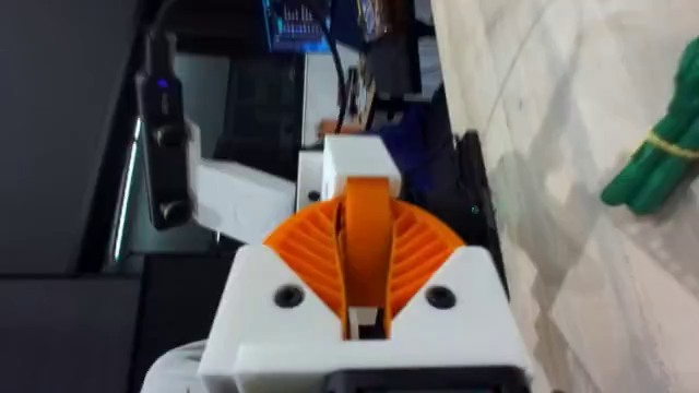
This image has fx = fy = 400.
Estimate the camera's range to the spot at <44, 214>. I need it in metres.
2.323 m
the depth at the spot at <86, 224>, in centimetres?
234.8 cm
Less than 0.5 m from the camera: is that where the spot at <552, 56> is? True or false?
true
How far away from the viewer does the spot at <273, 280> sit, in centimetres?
11.1 cm
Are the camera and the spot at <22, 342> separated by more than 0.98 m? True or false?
true
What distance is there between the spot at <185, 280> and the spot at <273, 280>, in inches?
74.0 in
